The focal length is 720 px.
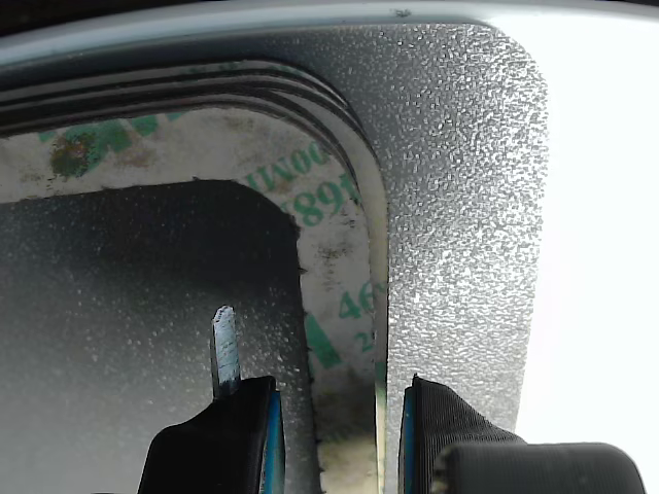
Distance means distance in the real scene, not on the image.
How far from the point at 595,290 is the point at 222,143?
0.095 m

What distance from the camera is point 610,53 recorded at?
0.416ft

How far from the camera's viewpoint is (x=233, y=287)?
14.4cm

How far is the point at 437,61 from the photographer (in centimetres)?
12.6

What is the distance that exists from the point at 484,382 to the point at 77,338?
9.4 cm

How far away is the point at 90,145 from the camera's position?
0.314 feet

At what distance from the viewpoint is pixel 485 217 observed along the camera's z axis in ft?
0.465

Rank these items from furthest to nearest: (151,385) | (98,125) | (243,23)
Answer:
(151,385), (243,23), (98,125)

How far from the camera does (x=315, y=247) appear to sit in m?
0.108

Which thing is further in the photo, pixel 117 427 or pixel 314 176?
pixel 117 427

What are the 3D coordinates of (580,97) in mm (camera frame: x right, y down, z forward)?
(48, -33, 131)

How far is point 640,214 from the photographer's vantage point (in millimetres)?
144

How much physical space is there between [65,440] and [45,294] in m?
0.043

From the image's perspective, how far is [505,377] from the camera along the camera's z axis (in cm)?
16.1

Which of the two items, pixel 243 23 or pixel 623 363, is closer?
pixel 243 23

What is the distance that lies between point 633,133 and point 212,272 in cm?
9.2

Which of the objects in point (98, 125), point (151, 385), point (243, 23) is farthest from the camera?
point (151, 385)

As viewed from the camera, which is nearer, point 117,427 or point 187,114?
point 187,114

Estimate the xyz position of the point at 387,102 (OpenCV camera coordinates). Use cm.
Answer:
(0.9, -3.0, 12.9)

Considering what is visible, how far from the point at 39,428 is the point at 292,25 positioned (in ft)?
0.378

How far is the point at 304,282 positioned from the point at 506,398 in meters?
0.076

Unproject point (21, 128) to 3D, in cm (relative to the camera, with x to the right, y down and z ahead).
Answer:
(-4.9, -2.1, 9.7)

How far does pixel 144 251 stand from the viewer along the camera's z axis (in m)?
0.139
